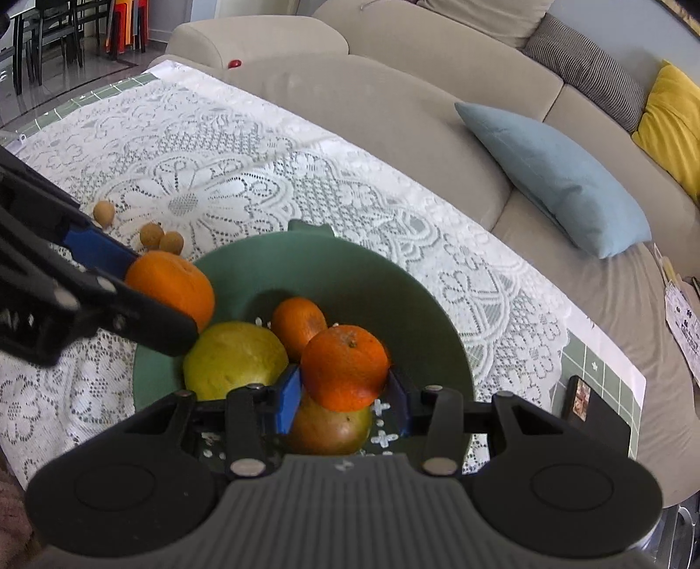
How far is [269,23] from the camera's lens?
0.774 metres

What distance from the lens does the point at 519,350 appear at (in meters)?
0.325

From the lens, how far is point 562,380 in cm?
31.7

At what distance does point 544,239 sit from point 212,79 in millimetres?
731

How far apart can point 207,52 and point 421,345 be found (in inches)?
35.52

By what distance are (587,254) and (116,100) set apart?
956 millimetres

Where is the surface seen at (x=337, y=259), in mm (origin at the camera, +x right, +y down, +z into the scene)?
(-5, -25, 232)

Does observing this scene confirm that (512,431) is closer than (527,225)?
Yes

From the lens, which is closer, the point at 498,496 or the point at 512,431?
the point at 498,496

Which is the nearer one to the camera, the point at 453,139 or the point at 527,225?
the point at 527,225

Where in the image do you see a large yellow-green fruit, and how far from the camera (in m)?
(234, 357), 0.180 m

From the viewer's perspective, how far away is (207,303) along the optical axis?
137 mm

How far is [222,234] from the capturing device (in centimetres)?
31.0

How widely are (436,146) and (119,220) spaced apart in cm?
53.5

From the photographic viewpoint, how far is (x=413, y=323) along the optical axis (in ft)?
0.739

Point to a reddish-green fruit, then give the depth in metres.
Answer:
(330,429), 0.167 metres

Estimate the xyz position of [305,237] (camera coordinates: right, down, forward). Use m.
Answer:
(-0.027, -0.040, 0.222)

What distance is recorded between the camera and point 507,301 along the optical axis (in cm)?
36.5

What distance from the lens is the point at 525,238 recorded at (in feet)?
1.597
